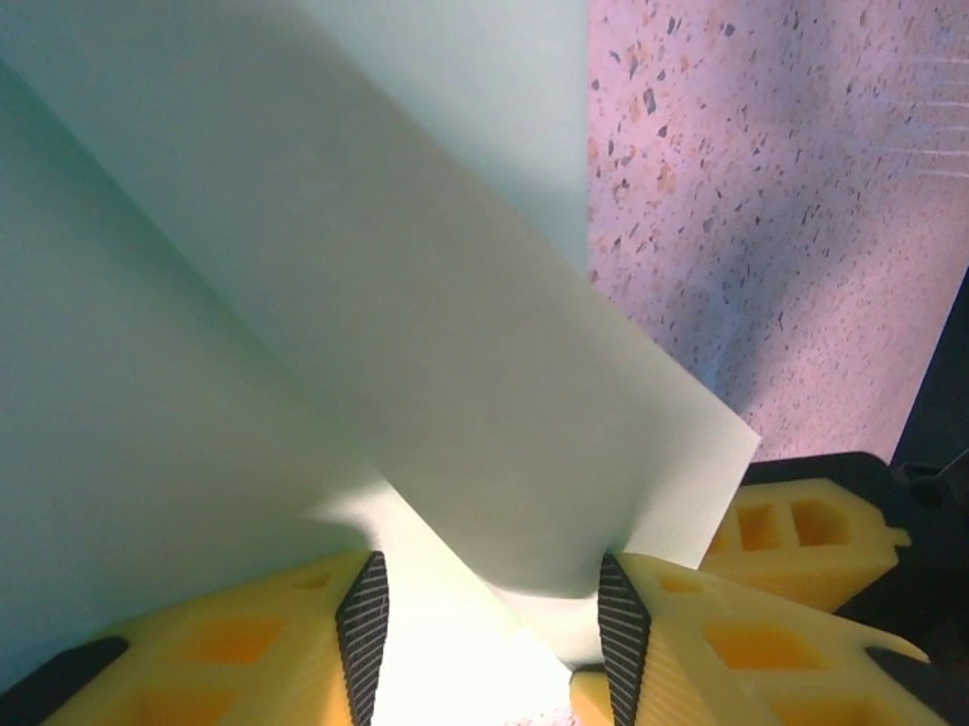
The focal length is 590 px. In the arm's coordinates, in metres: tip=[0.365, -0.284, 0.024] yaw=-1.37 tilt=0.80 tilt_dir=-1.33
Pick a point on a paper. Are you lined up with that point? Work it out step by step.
Paper: pixel (454, 333)
Spot straight below the gripper: (492, 578)
Gap right in the picture: about -0.006 m
Gap up in the picture: about 0.043 m
Picture right, in the arm's axes = (cos(yaw), sin(yaw)) = (cos(-1.37), sin(-1.37)) = (0.199, -0.980)
Picture up, in the arm's axes = (-sin(yaw), cos(yaw)) = (0.980, 0.199)
Move = gap right * picture right + gap up * picture up = -0.006 * (0.199, -0.980) + 0.043 * (0.980, 0.199) = (0.041, 0.014) m
Goal = tip + move = (0.365, -0.284) + (0.041, 0.014) = (0.406, -0.270) m
Length of the move = sqrt(0.041^2 + 0.014^2) = 0.043 m
Lined up (within 0.02 m)? 0.043 >= 0.02, so no
